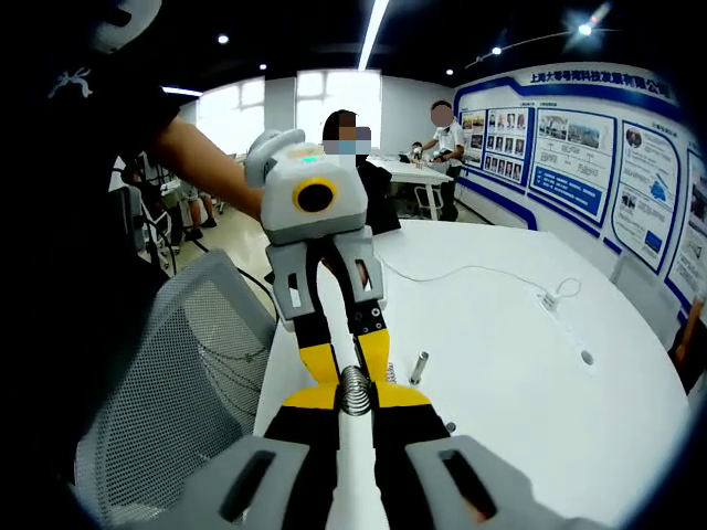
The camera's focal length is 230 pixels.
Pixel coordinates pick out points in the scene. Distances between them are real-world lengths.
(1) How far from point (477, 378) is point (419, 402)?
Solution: 0.28 meters
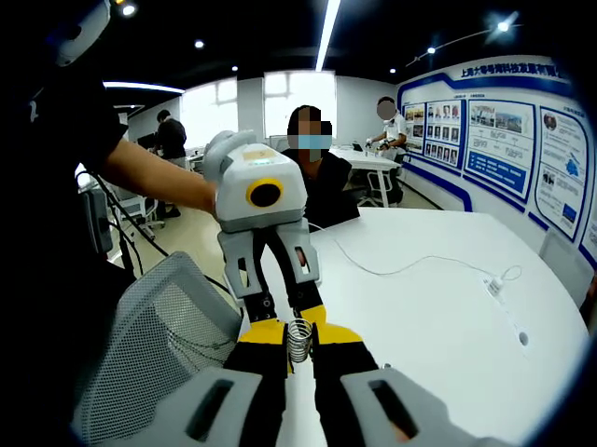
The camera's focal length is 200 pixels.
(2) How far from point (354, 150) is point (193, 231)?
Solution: 2.81 meters
